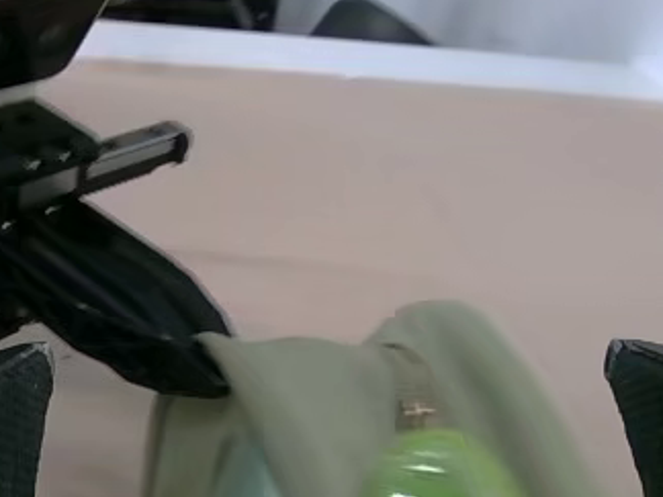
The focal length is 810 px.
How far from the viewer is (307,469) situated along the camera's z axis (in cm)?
15.1

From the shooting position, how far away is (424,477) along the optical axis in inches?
5.66

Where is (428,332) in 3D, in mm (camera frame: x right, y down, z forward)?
(25, 22, 210)

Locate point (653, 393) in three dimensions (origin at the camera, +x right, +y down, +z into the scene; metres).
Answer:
(0.037, 0.017, 0.096)

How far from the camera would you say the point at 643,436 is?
0.099 meters

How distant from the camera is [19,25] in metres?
0.189

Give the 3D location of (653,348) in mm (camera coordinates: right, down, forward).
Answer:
(38, 12, 98)

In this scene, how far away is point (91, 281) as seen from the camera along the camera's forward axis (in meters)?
0.197

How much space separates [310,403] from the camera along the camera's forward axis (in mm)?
165

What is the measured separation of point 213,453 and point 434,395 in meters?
0.054

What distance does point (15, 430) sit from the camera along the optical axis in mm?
87

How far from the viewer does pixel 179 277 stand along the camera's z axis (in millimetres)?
207

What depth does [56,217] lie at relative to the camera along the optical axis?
213 millimetres
